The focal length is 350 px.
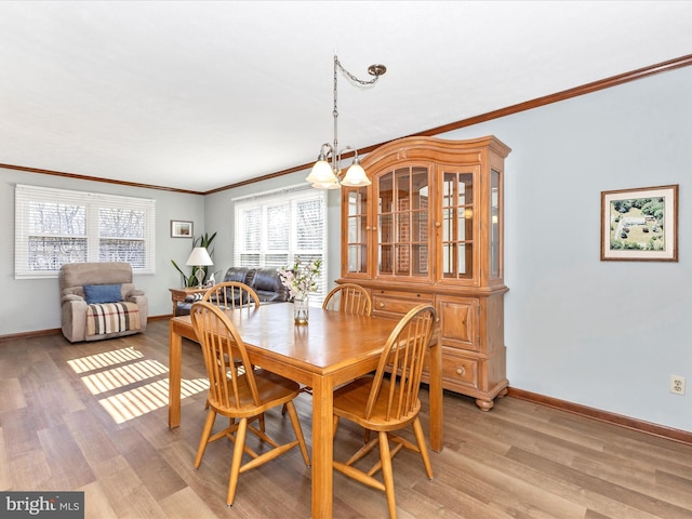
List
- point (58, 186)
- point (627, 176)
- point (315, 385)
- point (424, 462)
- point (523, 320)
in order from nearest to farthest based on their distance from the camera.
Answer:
point (315, 385)
point (424, 462)
point (627, 176)
point (523, 320)
point (58, 186)

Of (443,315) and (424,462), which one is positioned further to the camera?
(443,315)

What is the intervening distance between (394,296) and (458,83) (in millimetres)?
1818

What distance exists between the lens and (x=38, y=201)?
16.7 ft

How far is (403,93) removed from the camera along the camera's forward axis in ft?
9.07

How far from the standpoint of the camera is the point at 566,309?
9.11 ft

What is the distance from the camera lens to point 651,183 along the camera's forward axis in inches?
95.0

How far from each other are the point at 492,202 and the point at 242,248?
4420 mm

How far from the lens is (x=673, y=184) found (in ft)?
7.66

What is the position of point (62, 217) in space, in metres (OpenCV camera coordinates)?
(-4.28, -0.63, 5.30)

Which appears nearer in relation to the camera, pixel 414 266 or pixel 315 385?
pixel 315 385

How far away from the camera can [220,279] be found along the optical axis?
6547 mm

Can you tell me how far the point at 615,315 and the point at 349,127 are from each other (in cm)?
275

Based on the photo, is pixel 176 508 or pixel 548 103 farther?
pixel 548 103

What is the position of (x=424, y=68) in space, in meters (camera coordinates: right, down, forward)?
(0.54, -1.30, 2.40)

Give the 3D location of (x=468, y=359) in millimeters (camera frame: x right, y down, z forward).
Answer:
(983, 802, 2820)

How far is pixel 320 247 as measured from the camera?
4785 millimetres

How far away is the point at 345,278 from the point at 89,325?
3636mm

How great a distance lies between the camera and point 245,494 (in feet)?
5.89

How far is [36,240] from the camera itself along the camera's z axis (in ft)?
16.8

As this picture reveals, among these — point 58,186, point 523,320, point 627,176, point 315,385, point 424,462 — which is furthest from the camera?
point 58,186

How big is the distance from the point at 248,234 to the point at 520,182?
439 centimetres

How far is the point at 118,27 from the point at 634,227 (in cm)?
350
